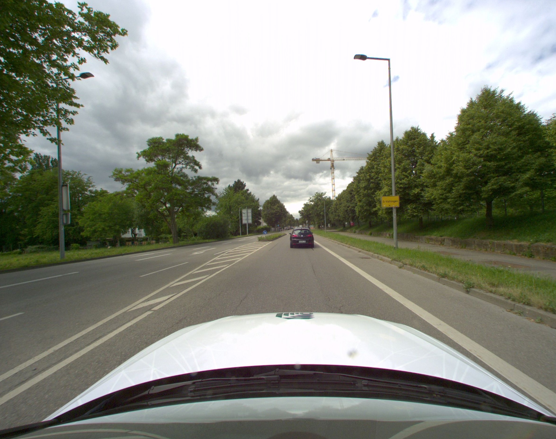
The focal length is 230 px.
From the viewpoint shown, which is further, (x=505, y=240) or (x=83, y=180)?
(x=83, y=180)

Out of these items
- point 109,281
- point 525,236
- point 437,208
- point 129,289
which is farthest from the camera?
point 437,208

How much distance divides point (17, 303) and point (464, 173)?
737 inches

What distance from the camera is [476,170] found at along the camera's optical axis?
1248cm

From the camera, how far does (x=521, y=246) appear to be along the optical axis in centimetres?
1100

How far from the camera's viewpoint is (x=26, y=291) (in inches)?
253

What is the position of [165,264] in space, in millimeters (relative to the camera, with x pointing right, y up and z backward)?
(-4921, -1962, -10350)

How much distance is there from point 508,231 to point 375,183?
18867 mm

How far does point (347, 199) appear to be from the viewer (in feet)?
140

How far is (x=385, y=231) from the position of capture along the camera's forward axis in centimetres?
3002

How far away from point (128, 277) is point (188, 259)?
4056mm

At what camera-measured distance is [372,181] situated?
31254 millimetres

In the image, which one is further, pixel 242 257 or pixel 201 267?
pixel 242 257

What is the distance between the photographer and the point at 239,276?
22.8 feet

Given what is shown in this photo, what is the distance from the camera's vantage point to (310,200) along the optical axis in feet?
213

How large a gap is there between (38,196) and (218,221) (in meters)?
77.4

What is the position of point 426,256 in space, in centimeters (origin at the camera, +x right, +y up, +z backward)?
(552, -135, -812)

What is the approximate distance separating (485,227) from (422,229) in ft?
25.2

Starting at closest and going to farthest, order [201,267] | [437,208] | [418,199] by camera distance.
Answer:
[201,267] < [437,208] < [418,199]

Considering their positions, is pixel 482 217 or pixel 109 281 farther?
pixel 482 217

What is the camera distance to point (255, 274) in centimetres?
722

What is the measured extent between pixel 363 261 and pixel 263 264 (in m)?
4.13

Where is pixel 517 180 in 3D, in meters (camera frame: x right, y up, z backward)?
(13.18, 2.10, -11.80)
